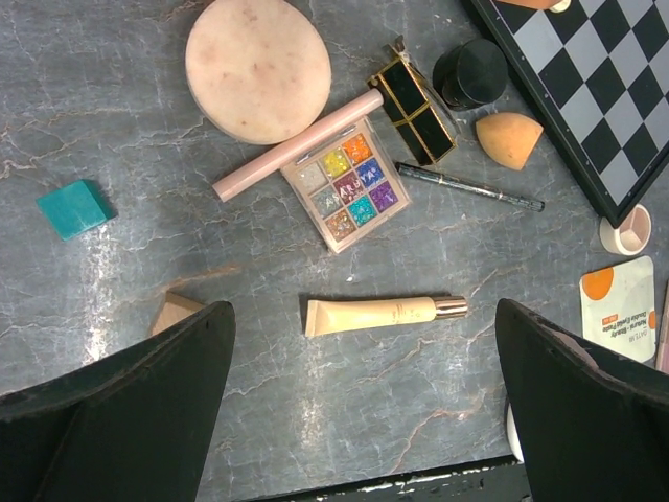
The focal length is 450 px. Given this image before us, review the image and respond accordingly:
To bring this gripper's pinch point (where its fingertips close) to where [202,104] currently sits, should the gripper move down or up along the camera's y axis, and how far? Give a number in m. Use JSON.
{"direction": "up", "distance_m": 0.106}

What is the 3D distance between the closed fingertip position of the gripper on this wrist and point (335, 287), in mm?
178

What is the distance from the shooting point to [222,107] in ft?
0.910

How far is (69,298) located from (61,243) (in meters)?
0.033

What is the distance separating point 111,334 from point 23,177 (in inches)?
3.97

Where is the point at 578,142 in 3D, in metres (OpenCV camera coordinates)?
(0.203, -0.090, 0.360)

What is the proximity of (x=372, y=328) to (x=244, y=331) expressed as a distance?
95mm

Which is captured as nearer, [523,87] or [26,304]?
[26,304]

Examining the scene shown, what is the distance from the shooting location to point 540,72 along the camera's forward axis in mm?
340

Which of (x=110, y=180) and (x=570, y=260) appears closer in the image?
(x=110, y=180)

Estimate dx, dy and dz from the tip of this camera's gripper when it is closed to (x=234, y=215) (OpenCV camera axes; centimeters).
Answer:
(-7.4, -4.2, 15.1)

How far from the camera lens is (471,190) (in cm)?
34.6

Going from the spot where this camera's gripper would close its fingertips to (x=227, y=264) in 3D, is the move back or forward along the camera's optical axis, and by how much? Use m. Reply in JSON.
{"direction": "forward", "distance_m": 0.152}

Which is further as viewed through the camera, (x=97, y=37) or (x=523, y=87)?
(x=523, y=87)

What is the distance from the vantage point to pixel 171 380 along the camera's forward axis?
103 millimetres

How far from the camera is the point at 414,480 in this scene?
1.206 ft

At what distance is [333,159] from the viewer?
311 mm

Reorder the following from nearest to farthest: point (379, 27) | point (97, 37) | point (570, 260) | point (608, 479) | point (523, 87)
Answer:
point (608, 479)
point (97, 37)
point (379, 27)
point (523, 87)
point (570, 260)

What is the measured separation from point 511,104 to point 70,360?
36.1 centimetres

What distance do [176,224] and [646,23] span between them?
0.419 m

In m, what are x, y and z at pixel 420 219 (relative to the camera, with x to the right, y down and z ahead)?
(0.067, -0.024, 0.344)

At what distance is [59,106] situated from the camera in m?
0.263

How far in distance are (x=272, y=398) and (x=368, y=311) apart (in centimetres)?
9.1

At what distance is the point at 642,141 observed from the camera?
38.4 cm

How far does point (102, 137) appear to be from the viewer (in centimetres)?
27.1

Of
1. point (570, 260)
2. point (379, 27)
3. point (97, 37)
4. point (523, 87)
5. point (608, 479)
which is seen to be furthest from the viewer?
point (570, 260)

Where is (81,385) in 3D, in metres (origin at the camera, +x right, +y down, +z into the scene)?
(-0.045, 0.024, 0.083)
